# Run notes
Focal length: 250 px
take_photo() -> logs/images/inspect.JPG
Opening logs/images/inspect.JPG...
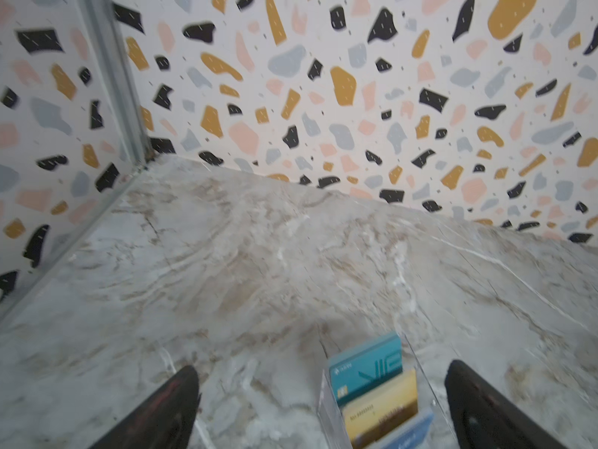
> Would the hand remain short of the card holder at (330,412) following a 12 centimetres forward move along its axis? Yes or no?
no
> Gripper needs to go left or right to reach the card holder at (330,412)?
Compared with the jaws, the card holder at (330,412) is off to the right.
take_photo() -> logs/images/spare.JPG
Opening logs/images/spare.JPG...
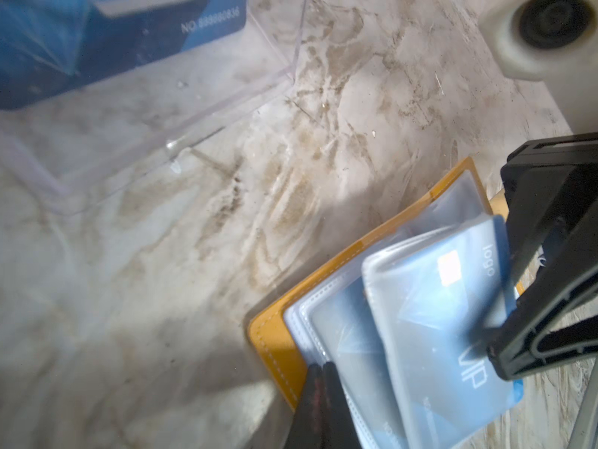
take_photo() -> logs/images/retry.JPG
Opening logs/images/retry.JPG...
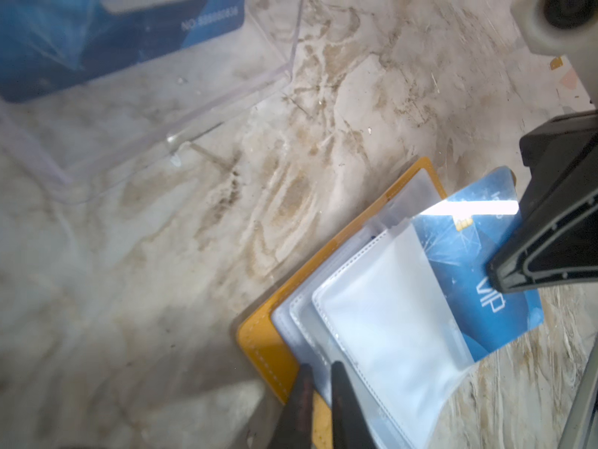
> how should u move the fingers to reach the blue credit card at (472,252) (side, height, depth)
For the jaws to reach the blue credit card at (472,252), they need to travel 7.0 centimetres right, 3.0 centimetres up and 3.7 centimetres forward.
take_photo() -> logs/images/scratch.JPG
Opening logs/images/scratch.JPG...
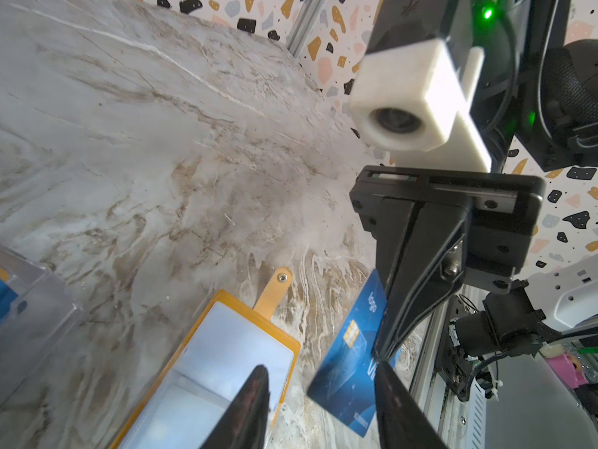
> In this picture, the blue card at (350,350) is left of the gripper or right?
Compared with the jaws, the blue card at (350,350) is off to the right.
